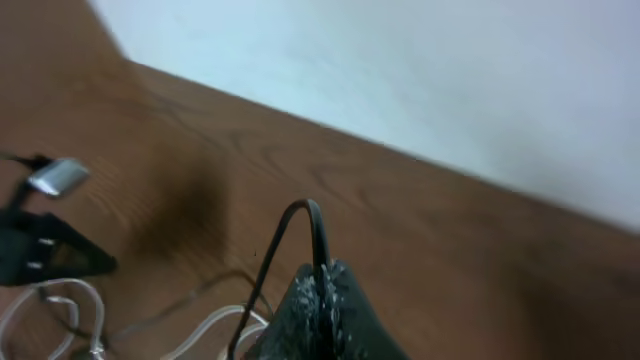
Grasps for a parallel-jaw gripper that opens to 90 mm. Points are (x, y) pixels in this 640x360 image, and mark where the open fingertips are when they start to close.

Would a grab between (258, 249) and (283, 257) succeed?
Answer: Yes

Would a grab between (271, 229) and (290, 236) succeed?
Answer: Yes

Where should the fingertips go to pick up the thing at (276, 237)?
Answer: [[259, 252], [281, 259]]

